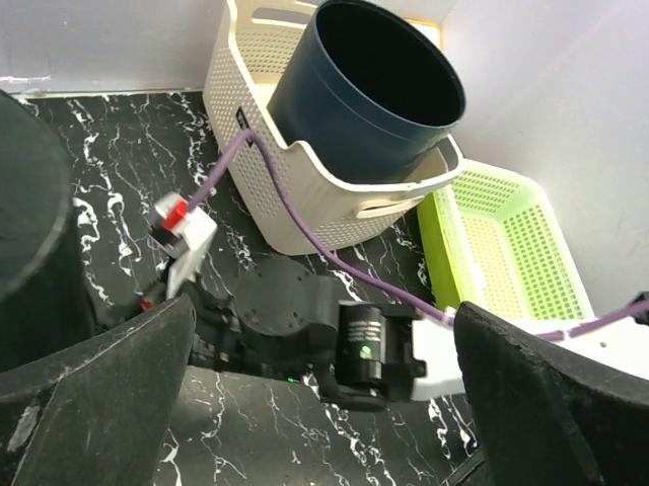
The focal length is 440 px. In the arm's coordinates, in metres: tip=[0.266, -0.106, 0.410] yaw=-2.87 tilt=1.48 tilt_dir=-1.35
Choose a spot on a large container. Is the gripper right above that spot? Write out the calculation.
Large container: at (339, 110)
Where the gripper would land: (217, 391)
Offset right in the image ≈ 0.099 m
Offset up in the image ≈ 0.329 m
Image right, in the arm's axes = (cos(yaw), sin(yaw)) = (cos(-2.87), sin(-2.87)) = (-0.963, -0.268)
Image up, in the arm's axes = (-sin(yaw), cos(yaw)) = (0.268, -0.963)
Move = offset right × image right + offset up × image up = 0.099 × (-0.963, -0.268) + 0.329 × (0.268, -0.963) = (-0.007, -0.343) m
Goal = tip + move = (0.266, -0.106) + (-0.007, -0.343) = (0.259, -0.449) m
Length of the move = √((-0.007)² + (-0.343)²) = 0.343 m
Lined up (within 0.02 m)? 0.343 ≥ 0.02, so no
